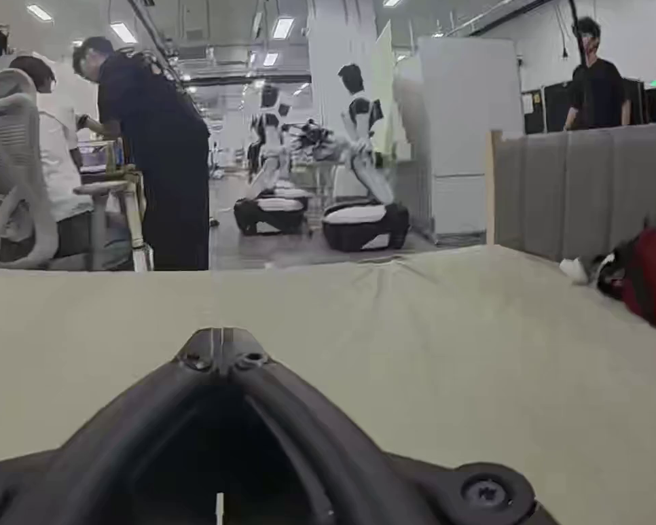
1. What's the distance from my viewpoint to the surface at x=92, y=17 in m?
5.241
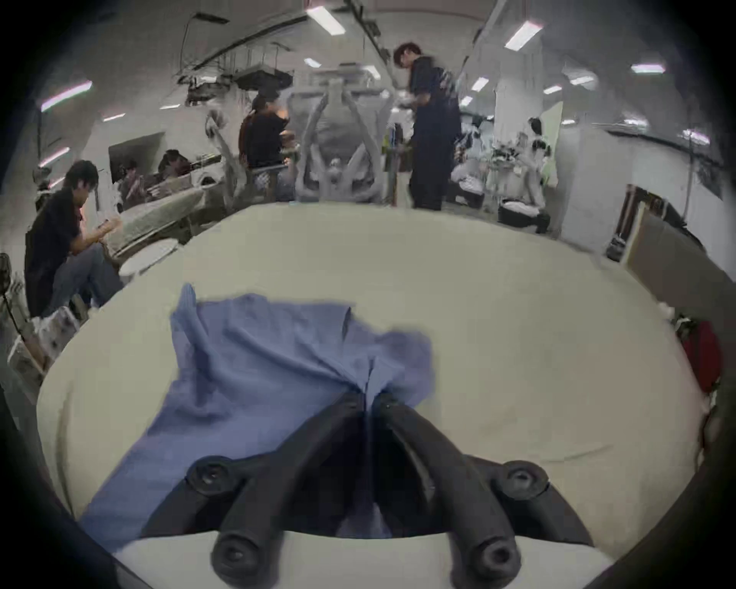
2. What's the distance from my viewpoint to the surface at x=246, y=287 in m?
0.371
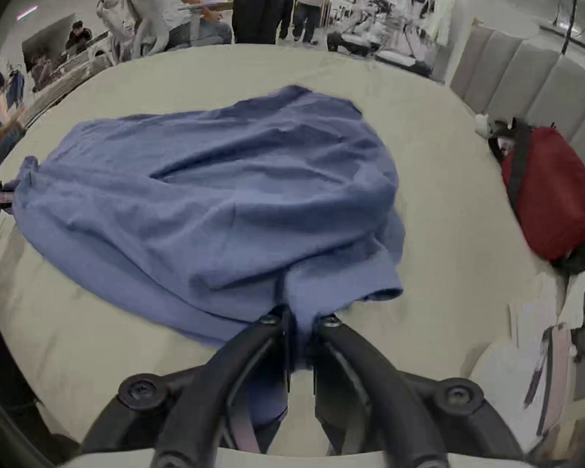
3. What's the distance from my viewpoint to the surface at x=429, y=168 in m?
0.246
